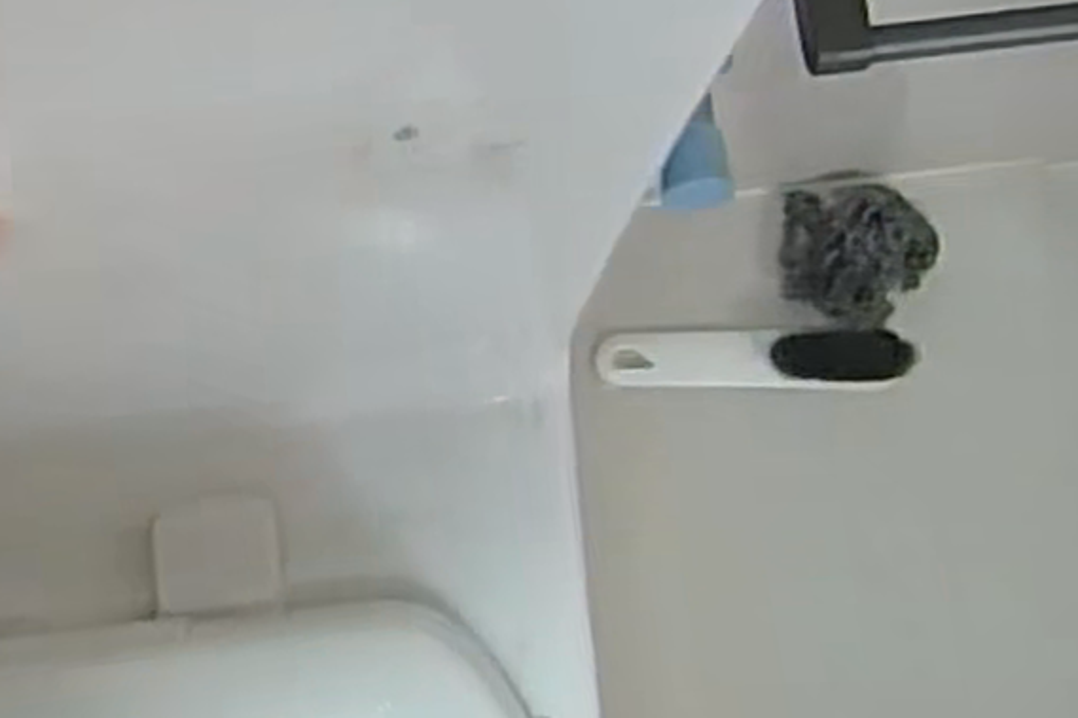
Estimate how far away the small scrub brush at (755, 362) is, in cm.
87.3
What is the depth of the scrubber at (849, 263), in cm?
87.2
